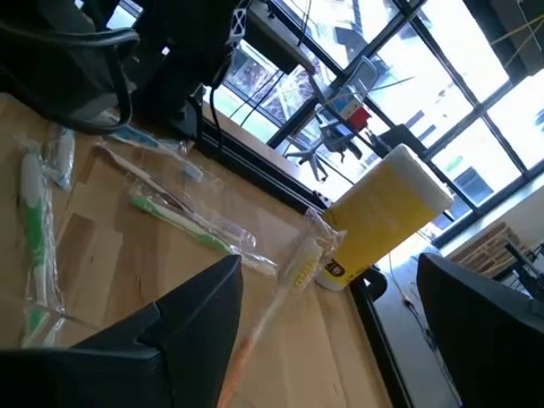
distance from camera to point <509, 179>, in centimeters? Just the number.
429.8
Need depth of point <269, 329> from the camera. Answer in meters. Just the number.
0.381
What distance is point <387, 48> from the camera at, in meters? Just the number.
3.474
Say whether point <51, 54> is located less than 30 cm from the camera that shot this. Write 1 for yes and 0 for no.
1
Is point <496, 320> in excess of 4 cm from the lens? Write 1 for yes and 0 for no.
1
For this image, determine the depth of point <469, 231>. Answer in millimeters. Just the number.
4491
